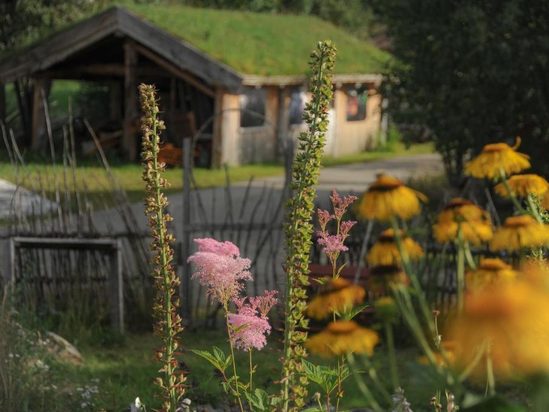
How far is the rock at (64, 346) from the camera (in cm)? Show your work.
Endpoints: (45, 334), (82, 363)
Real size: about 29.9 cm
Apparent size = sqrt((82 - 45)^2 + (363 - 334)^2) = 47 px
Focal length: about 930 px
Depth = focal length * real size / apparent size = 930 * 29.9 / 47 = 591.6 cm
